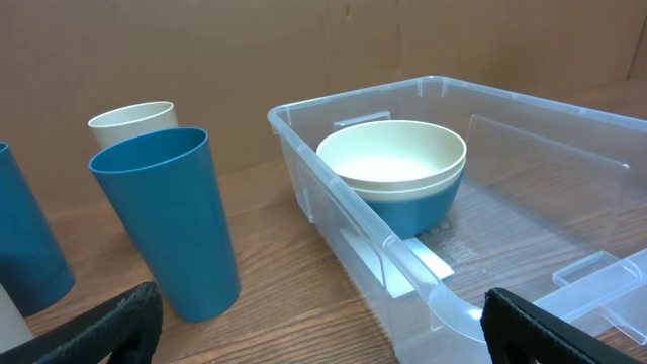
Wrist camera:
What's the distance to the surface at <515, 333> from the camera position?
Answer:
Approximately 8.0 cm.
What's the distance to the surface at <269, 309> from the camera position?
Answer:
Approximately 31.6 cm.
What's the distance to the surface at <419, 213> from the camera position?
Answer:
Approximately 34.2 cm.
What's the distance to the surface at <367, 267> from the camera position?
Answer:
Approximately 26.3 cm.
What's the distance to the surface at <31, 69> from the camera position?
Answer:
Approximately 44.5 cm.
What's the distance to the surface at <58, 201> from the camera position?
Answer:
Approximately 52.8 cm.
